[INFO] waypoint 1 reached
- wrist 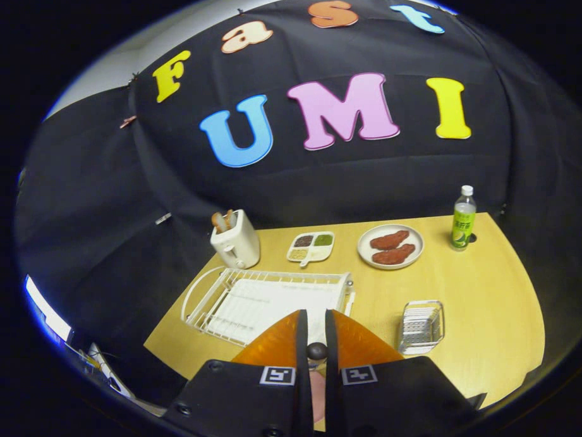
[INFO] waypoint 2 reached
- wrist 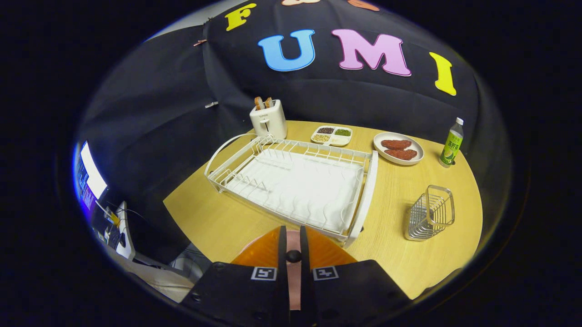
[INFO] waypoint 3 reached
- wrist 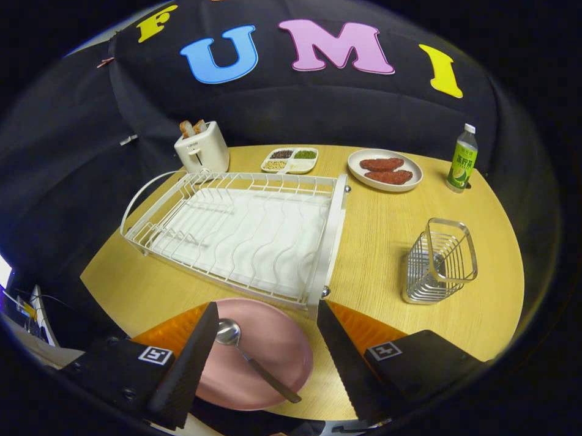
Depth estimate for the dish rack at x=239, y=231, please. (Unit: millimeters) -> About 381mm from the camera.
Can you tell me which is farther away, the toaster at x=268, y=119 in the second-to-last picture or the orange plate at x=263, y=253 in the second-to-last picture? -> the toaster
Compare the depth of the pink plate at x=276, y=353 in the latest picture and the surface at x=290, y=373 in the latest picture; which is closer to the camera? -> The nearer one is the surface at x=290, y=373 in the latest picture.
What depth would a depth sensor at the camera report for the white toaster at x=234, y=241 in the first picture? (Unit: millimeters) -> The white toaster at x=234, y=241 in the first picture sits about 645mm away.
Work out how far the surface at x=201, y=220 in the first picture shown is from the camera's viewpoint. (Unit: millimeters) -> The surface at x=201, y=220 in the first picture shown sits about 1012mm away.
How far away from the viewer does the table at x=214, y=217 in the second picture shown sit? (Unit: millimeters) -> The table at x=214, y=217 in the second picture shown sits about 340mm away.
